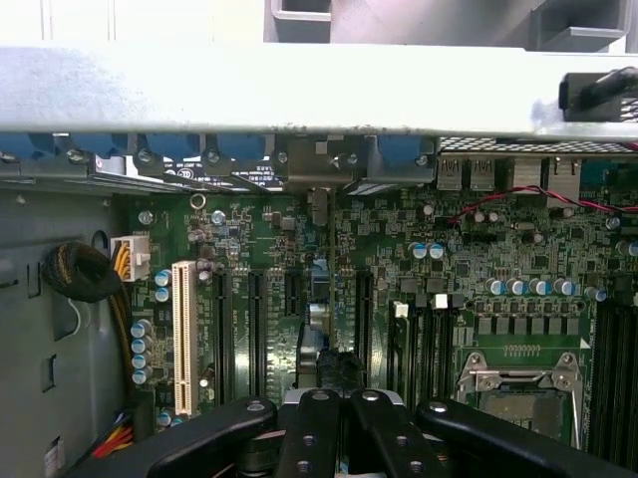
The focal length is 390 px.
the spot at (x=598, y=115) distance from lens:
8 centimeters
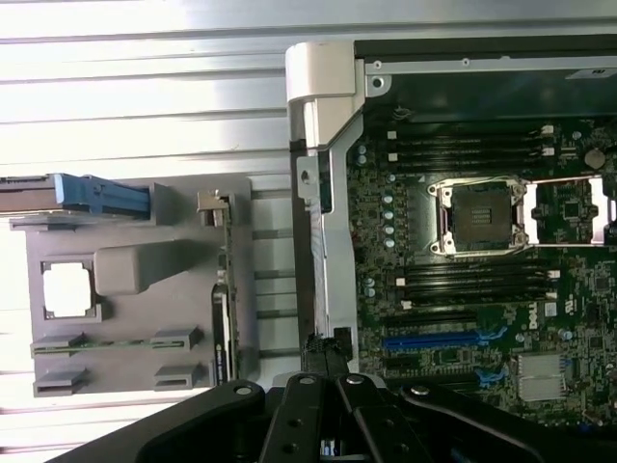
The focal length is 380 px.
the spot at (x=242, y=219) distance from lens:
37 centimeters
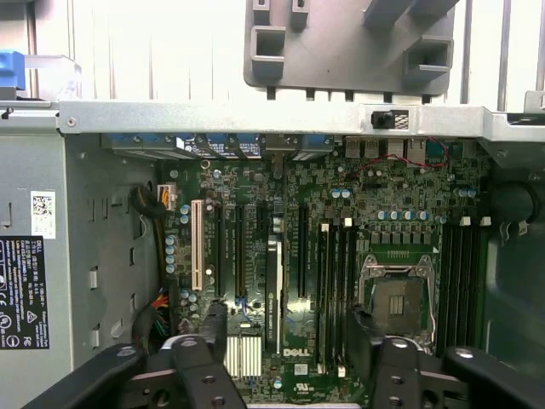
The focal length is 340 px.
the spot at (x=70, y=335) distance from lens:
19 centimeters
